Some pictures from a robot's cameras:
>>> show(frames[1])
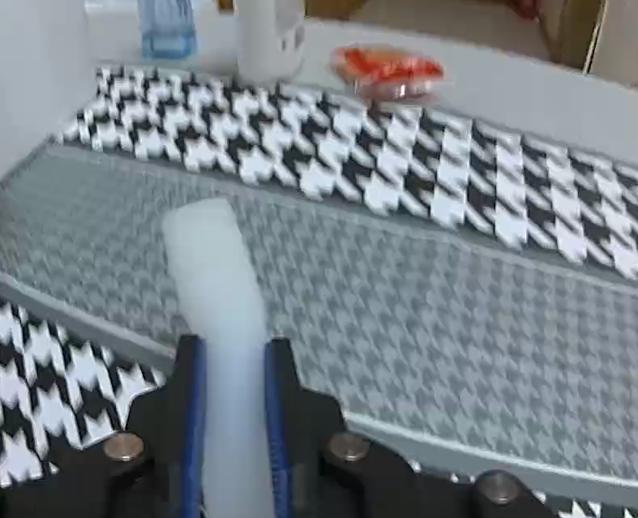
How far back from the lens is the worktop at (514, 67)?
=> 40.7 cm.
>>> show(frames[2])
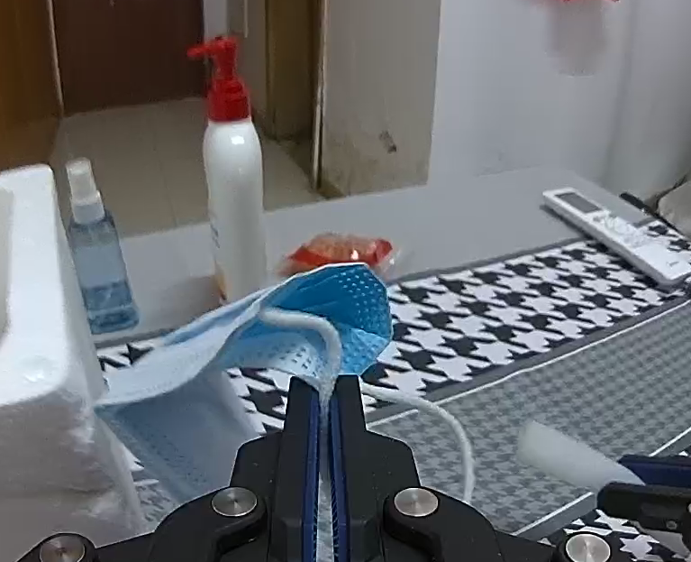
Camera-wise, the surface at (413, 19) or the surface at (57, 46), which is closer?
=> The surface at (413, 19).
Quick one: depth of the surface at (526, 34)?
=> 141.2 cm.
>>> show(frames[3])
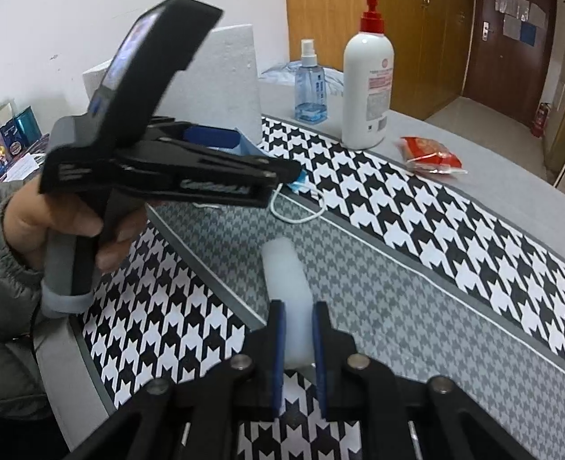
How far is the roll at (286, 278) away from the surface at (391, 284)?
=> 9.2 cm.
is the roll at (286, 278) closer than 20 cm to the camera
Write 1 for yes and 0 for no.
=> 1
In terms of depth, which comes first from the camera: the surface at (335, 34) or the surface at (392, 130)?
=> The surface at (392, 130).
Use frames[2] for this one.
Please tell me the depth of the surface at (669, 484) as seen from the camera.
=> 20.9 cm.
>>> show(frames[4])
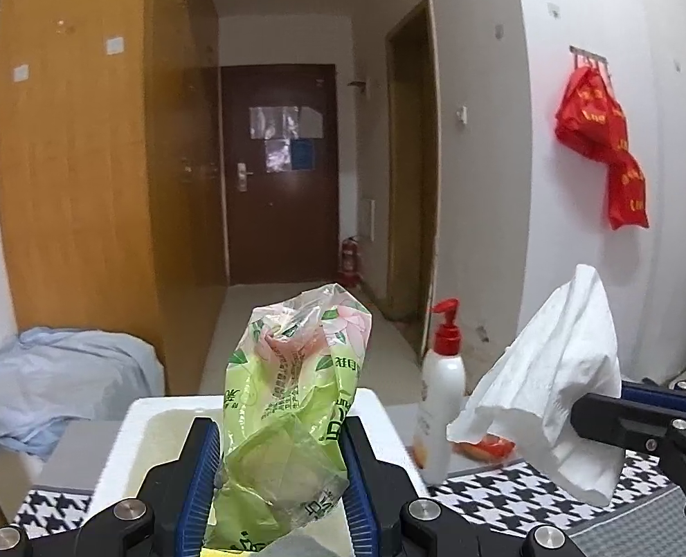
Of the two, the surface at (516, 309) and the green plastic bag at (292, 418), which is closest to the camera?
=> The green plastic bag at (292, 418).
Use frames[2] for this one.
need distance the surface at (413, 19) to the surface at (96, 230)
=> 131.8 cm.
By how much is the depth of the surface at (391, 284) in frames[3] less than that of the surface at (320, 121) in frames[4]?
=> 349.4 cm.
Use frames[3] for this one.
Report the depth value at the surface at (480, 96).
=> 248.8 cm.
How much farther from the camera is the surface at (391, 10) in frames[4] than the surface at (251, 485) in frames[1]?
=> 238.0 cm.
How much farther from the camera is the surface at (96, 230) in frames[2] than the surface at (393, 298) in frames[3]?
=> 17.4 cm.
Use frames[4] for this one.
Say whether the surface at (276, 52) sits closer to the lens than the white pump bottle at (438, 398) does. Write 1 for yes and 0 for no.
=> 0
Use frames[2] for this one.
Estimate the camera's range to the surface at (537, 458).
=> 22.8 cm.
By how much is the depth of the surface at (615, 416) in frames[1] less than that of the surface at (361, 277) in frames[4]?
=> 362.0 cm.
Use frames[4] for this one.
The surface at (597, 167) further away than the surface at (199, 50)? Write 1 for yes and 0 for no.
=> 0
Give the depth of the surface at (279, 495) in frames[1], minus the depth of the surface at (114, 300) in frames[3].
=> -12.3 cm.
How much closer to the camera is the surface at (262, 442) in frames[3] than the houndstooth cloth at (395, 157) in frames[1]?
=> 16.6 cm.
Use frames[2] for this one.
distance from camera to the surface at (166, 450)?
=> 12.9 cm.
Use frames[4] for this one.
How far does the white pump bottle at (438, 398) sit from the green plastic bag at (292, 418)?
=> 33.2 cm.
